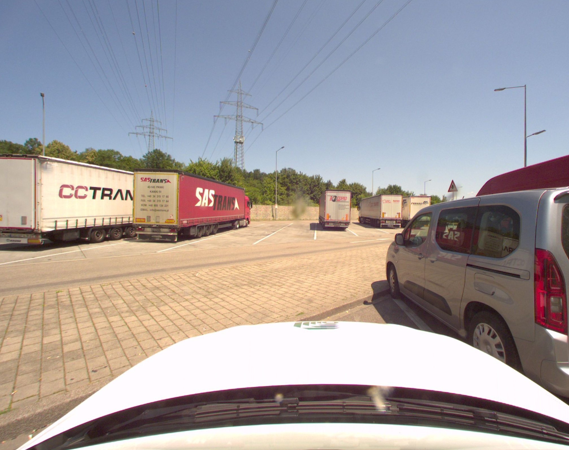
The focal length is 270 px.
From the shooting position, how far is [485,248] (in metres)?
2.46

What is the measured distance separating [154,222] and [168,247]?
2.32m

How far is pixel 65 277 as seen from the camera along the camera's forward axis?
7624 mm

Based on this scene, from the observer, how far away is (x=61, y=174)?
1347 cm

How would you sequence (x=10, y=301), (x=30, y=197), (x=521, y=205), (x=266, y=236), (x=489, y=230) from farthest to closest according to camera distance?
(x=266, y=236), (x=30, y=197), (x=10, y=301), (x=489, y=230), (x=521, y=205)

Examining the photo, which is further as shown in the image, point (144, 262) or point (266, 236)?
point (266, 236)

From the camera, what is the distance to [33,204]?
12.5 meters

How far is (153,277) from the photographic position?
260 inches

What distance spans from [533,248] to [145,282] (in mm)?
6516

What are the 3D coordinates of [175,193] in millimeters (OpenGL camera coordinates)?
(-5797, 1708, -15519)

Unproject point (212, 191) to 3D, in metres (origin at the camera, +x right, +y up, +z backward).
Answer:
(-5.09, 2.36, -20.33)

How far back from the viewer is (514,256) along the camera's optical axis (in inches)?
80.1

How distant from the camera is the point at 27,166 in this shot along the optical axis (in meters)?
12.5

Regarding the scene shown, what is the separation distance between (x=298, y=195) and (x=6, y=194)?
153 feet

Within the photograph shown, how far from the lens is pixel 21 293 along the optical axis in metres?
5.40

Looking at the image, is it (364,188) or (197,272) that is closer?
(197,272)

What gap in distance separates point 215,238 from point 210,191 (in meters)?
3.38

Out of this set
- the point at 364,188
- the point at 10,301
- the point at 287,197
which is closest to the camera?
the point at 10,301

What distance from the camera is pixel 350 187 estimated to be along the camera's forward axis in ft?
230

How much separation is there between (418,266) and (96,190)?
1666 cm

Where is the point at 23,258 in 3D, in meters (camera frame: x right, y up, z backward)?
(-9.64, -1.22, -11.35)

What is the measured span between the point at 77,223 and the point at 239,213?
14023 mm
